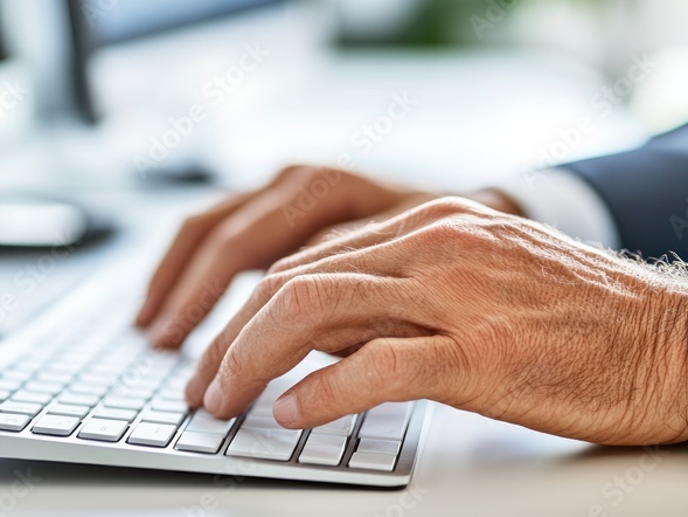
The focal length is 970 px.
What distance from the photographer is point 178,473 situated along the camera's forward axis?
0.49 meters

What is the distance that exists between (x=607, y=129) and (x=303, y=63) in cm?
52

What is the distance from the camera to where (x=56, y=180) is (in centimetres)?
115

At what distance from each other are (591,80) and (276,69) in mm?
595

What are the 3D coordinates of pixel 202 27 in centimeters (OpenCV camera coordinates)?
(-18, -29, 121)

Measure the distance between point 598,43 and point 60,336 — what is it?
187 cm

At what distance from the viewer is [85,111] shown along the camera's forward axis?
1.09m

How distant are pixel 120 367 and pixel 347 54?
5.14 ft

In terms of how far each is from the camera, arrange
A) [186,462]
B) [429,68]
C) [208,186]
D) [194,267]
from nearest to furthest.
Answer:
[186,462] → [194,267] → [208,186] → [429,68]

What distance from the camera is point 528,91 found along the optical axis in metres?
1.59

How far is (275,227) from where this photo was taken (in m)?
0.78

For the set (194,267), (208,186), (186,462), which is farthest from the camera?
(208,186)

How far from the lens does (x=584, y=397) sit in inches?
20.2

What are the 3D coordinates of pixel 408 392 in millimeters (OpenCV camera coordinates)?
(32, 68, 491)

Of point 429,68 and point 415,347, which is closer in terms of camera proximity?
point 415,347

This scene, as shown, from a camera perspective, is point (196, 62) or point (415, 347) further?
point (196, 62)

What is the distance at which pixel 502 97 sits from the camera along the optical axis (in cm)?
156

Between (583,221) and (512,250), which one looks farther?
(583,221)

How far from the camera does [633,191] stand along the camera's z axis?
0.78m

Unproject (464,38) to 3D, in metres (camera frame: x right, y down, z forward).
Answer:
(0.26, -0.48, 2.17)

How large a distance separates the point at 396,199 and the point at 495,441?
0.33 meters

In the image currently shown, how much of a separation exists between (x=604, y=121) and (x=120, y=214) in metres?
0.69

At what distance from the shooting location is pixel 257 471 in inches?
18.7
